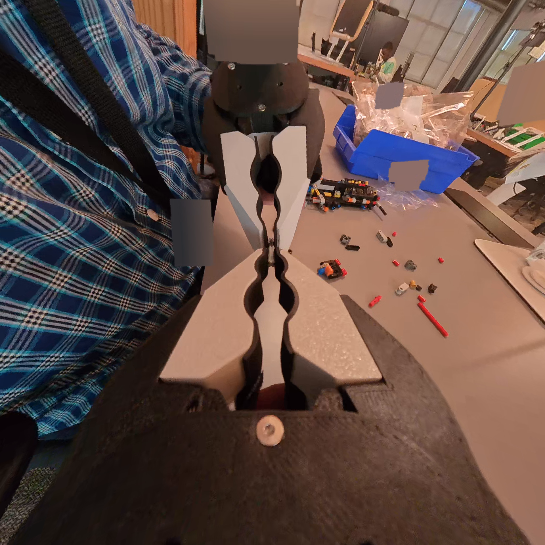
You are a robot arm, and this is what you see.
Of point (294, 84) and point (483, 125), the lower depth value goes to point (294, 84).
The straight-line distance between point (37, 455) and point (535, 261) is 850 mm.
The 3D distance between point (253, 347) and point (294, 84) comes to 189 mm.
